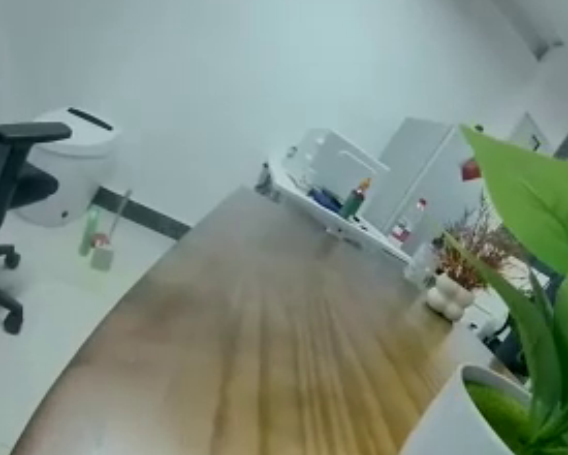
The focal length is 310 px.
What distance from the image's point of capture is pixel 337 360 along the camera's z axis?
230 mm

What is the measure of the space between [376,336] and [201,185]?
1.890 m

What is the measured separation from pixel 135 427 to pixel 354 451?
4.31 inches

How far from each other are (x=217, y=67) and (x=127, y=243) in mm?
1079

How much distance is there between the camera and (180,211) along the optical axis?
6.884 feet

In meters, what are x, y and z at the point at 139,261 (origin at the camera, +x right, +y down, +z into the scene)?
(-0.759, 0.146, 1.713)

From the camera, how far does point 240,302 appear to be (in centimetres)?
25.3

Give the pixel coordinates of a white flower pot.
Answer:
(457,431)

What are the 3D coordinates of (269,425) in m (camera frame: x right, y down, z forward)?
(-0.013, 0.096, 0.141)

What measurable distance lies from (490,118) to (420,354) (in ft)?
7.449

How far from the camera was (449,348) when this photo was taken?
1.299 ft

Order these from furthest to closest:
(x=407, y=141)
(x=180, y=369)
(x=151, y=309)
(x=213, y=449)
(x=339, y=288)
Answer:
(x=407, y=141), (x=339, y=288), (x=151, y=309), (x=180, y=369), (x=213, y=449)

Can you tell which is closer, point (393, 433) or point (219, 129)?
point (393, 433)

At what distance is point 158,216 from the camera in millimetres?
2096

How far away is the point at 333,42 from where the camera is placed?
1.896 metres

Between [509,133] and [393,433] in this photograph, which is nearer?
[393,433]

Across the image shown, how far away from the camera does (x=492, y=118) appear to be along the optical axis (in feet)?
6.382

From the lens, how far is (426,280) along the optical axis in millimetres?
712
